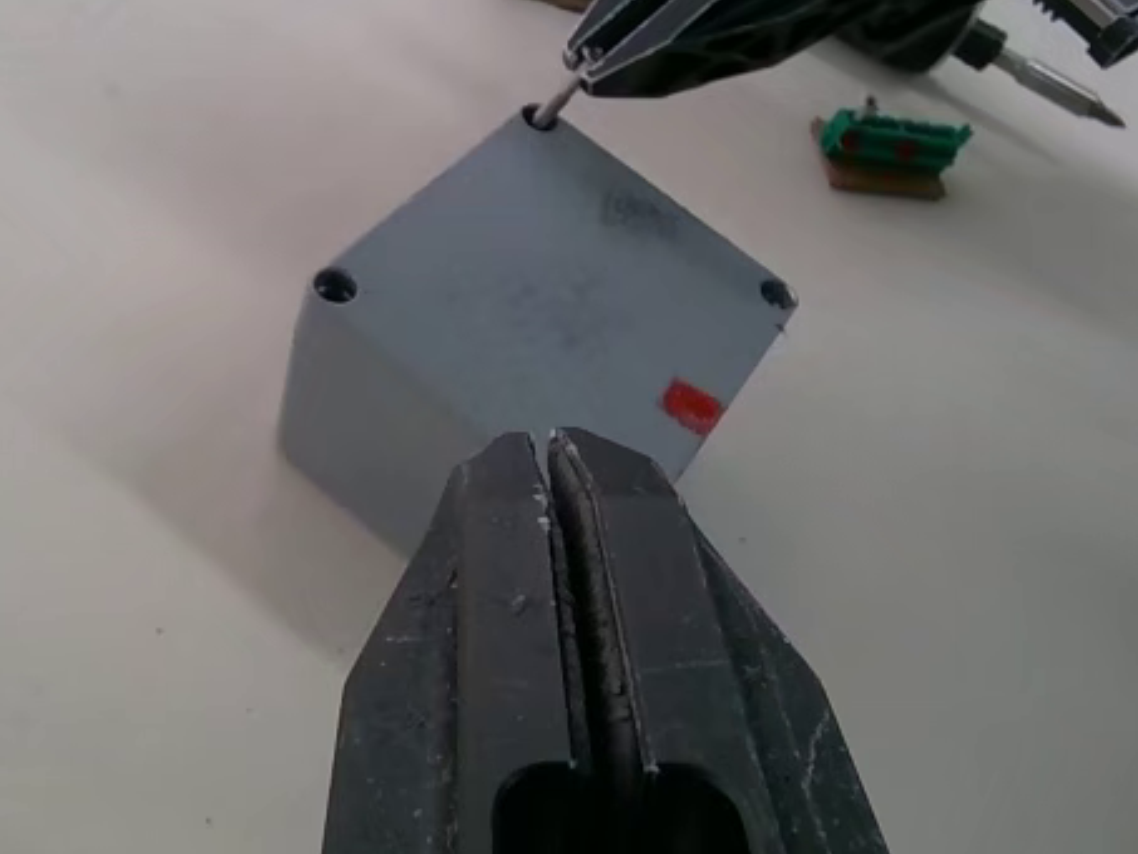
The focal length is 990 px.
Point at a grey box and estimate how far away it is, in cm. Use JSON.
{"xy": [538, 292], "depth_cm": 18.6}
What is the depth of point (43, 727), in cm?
17.5
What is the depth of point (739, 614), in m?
0.069
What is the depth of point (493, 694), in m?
0.061
